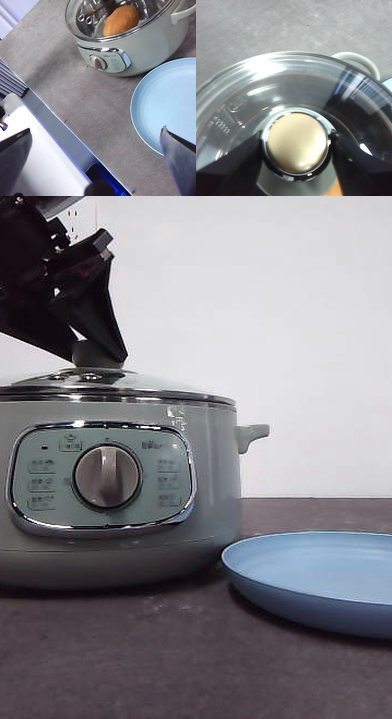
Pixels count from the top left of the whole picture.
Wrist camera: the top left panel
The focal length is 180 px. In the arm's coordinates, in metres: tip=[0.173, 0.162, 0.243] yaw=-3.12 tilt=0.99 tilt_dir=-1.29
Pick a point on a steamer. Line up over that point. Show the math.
Steamer: at (146, 45)
Spot straight below the gripper: (145, 181)
Error right in the picture ≈ 0.047 m
Error up in the picture ≈ 0.209 m
Picture right, in the arm's axes = (cos(yaw), sin(yaw)) = (cos(-3.12), sin(-3.12)) = (-1.000, -0.022)
Picture up, in the arm's axes = (-sin(yaw), cos(yaw)) = (0.022, -1.000)
Move = error right · picture right + error up · picture up = 0.047 · (-1.000, -0.022) + 0.209 · (0.022, -1.000) = (-0.042, -0.210) m
Goal = tip + move = (0.173, 0.162) + (-0.042, -0.210) = (0.131, -0.048) m
Distance to move = √((-0.042)² + (-0.210)²) = 0.214 m
Lined up before the move (within 0.02 m)? 0.214 ≥ 0.02, so no
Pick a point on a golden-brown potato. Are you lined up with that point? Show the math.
Golden-brown potato: at (121, 19)
Spot straight below the gripper: (145, 181)
Error right in the picture ≈ 0.009 m (measured in the arm's xy plane; from this camera angle, the point appears left of the landing spot)
Error up in the picture ≈ 0.286 m
Picture right, in the arm's axes = (cos(yaw), sin(yaw)) = (cos(-3.12), sin(-3.12)) = (-1.000, -0.022)
Picture up, in the arm's axes = (-sin(yaw), cos(yaw)) = (0.022, -1.000)
Move = error right · picture right + error up · picture up = 0.009 · (-1.000, -0.022) + 0.286 · (0.022, -1.000) = (-0.003, -0.286) m
Goal = tip + move = (0.173, 0.162) + (-0.003, -0.286) = (0.170, -0.124) m
Distance to move = √((-0.003)² + (-0.286)²) = 0.286 m
Lined up (within 0.02 m)? 0.286 ≥ 0.02, so no
